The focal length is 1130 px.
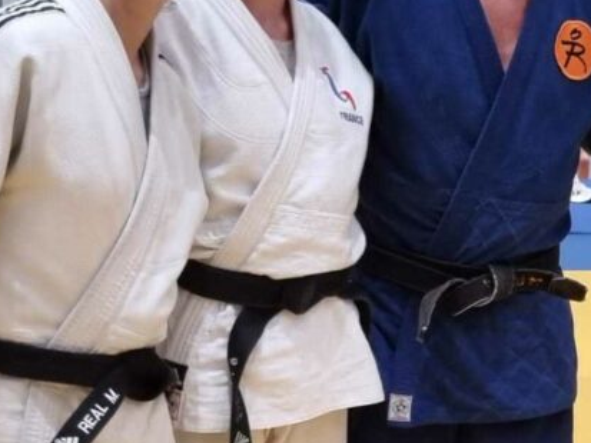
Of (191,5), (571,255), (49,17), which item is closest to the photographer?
(49,17)

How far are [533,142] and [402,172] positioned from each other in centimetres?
24

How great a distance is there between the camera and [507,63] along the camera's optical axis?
1.98 metres

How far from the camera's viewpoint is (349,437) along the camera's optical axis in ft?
6.79

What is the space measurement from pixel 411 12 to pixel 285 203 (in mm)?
473

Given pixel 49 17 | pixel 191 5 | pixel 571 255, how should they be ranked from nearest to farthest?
pixel 49 17
pixel 191 5
pixel 571 255

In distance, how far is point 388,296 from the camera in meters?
2.04

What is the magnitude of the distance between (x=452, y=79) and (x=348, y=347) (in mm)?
497

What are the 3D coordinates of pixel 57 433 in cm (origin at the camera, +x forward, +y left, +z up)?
(158, 32, -28)

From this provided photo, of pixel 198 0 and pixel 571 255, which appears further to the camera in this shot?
pixel 571 255

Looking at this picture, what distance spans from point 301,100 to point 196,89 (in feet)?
0.54

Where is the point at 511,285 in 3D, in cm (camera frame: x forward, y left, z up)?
(199, -38, -11)

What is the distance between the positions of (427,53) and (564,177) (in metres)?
0.34

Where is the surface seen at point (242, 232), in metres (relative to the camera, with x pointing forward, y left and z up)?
(1.74, 0.08, -0.02)

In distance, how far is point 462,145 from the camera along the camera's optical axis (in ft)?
6.44

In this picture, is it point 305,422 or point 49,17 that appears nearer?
point 49,17

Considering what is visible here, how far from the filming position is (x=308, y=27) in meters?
1.89

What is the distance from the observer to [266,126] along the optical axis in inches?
68.8

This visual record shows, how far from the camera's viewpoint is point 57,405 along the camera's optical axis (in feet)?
5.23

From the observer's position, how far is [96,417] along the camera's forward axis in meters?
1.59

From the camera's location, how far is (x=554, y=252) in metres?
2.10

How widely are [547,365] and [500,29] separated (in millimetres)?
620
